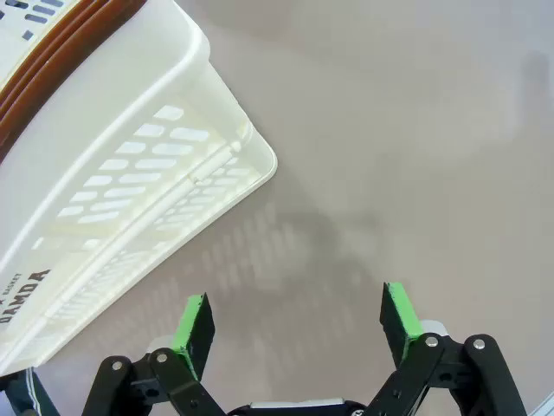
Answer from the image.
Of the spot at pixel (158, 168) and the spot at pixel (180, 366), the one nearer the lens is the spot at pixel (180, 366).
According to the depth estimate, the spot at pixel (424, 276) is 23 centimeters from the camera.
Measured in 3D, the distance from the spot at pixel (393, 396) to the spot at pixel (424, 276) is 18 centimeters.
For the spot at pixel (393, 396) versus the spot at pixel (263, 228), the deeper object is the spot at pixel (263, 228).
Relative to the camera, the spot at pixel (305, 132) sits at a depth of 25 centimeters.
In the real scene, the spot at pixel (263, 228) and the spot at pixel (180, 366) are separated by 17 centimeters, point to point.
